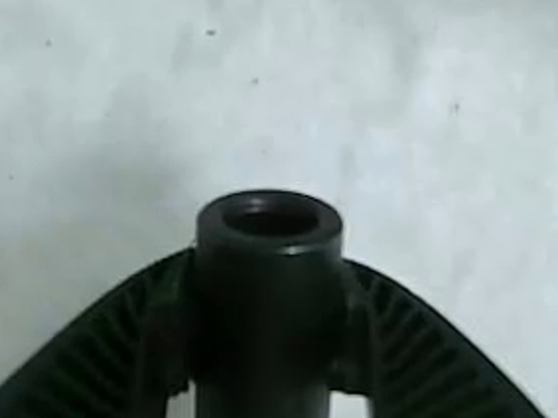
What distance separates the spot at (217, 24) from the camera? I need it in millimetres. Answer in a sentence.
The spot at (217, 24) lies at roughly 147 mm from the camera.
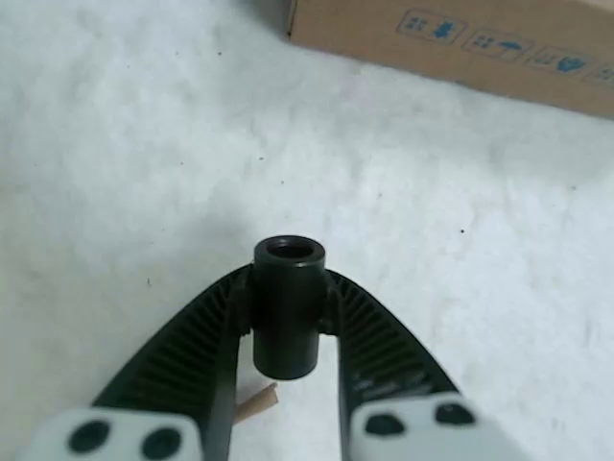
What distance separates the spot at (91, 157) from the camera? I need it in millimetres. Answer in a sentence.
The spot at (91, 157) lies at roughly 137 mm from the camera.
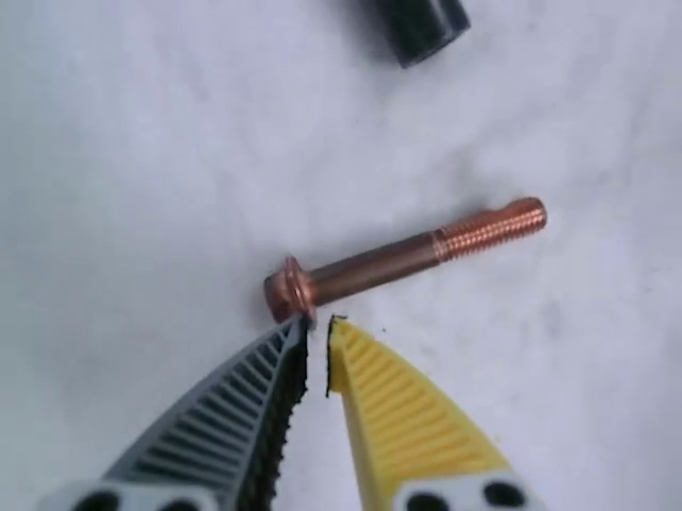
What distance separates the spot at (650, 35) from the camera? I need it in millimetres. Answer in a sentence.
The spot at (650, 35) lies at roughly 125 mm from the camera.
